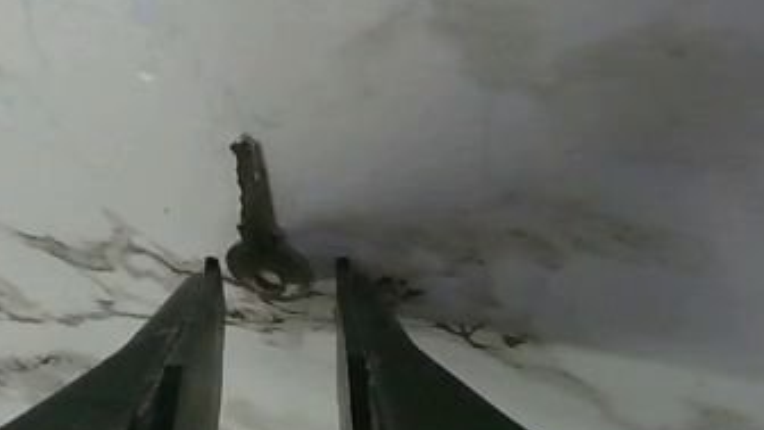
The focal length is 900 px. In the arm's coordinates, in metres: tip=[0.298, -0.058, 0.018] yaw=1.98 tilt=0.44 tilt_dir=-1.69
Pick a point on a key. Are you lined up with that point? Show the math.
Key: pixel (267, 265)
Spot straight below the gripper: (291, 270)
Offset right in the image ≈ -0.004 m
Offset up in the image ≈ 0.000 m
Image right, in the arm's axes = (cos(yaw), sin(yaw)) = (cos(1.98), sin(1.98)) = (-0.398, 0.917)
Image up, in the arm's axes = (-sin(yaw), cos(yaw)) = (-0.917, -0.398)
Move = offset right * image right + offset up * image up = -0.004 * (-0.398, 0.917) + 0.000 * (-0.917, -0.398) = (0.002, -0.004) m
Goal = tip + move = (0.298, -0.058) + (0.002, -0.004) = (0.300, -0.062) m
Length of the move = sqrt(0.002^2 + (-0.004)^2) = 0.004 m
Lined up (within 0.02 m)? 0.004 < 0.02, so yes
